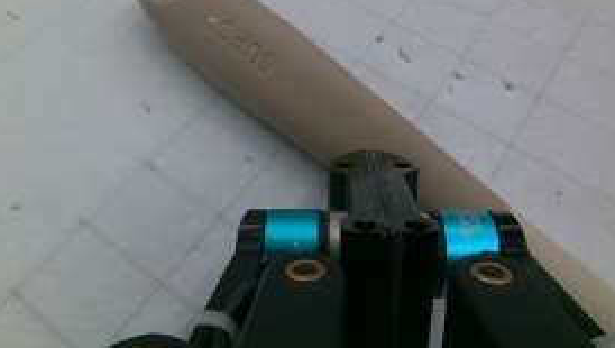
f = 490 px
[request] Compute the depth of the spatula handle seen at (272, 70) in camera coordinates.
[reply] 10.1cm from the camera.
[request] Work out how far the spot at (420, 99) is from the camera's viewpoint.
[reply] The spot at (420, 99) sits about 13.2cm away.
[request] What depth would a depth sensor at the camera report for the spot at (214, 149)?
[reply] 12.3cm or so.
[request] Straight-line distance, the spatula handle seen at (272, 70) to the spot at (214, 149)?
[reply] About 3.2cm apart.
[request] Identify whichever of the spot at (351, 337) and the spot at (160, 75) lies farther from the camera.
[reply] The spot at (160, 75) is the more distant one.
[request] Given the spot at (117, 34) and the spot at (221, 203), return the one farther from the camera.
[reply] The spot at (117, 34) is the farther one.
